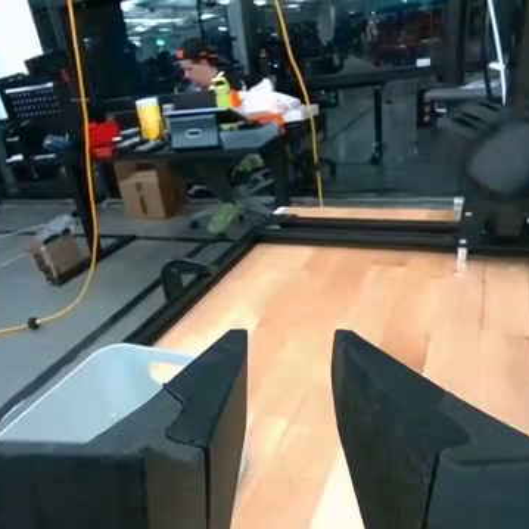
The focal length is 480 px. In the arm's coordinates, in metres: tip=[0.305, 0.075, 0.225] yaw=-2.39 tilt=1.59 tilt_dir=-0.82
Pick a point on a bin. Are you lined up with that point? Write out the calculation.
Bin: pixel (87, 389)
Where the gripper would land if it went straight down: below the picture
Error right in the picture ≈ -0.171 m
Error up in the picture ≈ 0.274 m
Picture right, in the arm's axes = (cos(yaw), sin(yaw)) = (cos(-2.39), sin(-2.39)) = (-0.731, -0.683)
Picture up, in the arm's axes = (-sin(yaw), cos(yaw)) = (0.683, -0.731)
Move = error right * picture right + error up * picture up = -0.171 * (-0.731, -0.683) + 0.274 * (0.683, -0.731) = (0.312, -0.084) m
New position = tip + move = (0.305, 0.075) + (0.312, -0.084) = (0.617, -0.009) m
Length of the move = sqrt(0.312^2 + (-0.084)^2) = 0.323 m
Lined up (within 0.02 m)? 0.323 >= 0.02, so no
